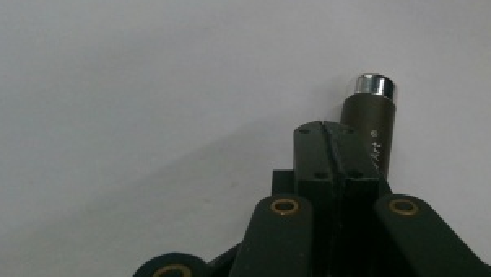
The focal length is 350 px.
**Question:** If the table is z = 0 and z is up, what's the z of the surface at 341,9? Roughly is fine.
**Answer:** Its height is 0 inches.

